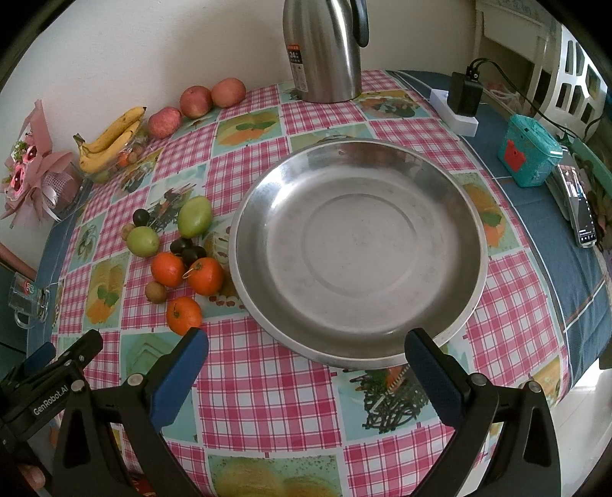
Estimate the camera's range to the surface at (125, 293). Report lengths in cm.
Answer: 24.4 centimetres.
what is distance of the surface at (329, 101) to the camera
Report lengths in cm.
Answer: 34.5 centimetres.
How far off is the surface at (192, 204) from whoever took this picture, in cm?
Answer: 23.5 centimetres.
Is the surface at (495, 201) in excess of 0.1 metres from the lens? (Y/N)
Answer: Y.
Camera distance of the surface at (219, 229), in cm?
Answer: 25.8 centimetres.
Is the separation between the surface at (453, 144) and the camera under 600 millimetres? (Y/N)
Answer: Y.
